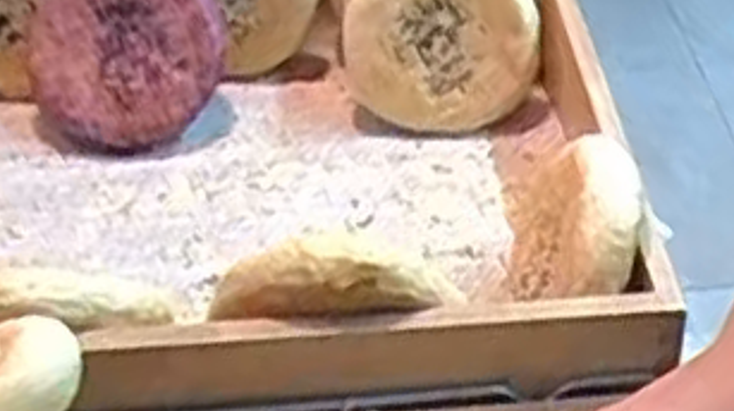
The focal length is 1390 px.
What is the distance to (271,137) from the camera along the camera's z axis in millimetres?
891

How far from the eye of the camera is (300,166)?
0.855 meters

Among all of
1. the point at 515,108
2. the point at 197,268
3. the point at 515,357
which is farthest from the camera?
the point at 515,108

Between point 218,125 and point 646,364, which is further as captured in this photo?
point 218,125

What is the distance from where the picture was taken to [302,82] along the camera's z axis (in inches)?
37.45

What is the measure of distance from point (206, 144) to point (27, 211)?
0.372ft

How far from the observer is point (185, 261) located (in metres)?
0.808

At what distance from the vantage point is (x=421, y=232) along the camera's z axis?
80.0 cm

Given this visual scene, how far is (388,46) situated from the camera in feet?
2.792

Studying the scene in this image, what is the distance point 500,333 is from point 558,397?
0.043m

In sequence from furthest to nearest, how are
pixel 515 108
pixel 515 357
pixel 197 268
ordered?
pixel 515 108, pixel 197 268, pixel 515 357

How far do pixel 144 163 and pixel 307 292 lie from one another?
27.4cm

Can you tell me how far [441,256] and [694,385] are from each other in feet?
1.180

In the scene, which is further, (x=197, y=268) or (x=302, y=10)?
(x=302, y=10)

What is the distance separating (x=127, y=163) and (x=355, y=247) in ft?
0.540

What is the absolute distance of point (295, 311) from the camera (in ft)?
2.071

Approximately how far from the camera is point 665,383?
1.420 feet

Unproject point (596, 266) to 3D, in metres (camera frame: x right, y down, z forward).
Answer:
(0.107, 0.028, 0.642)

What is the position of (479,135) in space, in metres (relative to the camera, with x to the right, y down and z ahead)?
(0.071, -0.045, 0.878)

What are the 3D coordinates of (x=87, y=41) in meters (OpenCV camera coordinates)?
(-0.172, -0.101, 0.885)

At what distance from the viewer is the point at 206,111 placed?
0.896 m
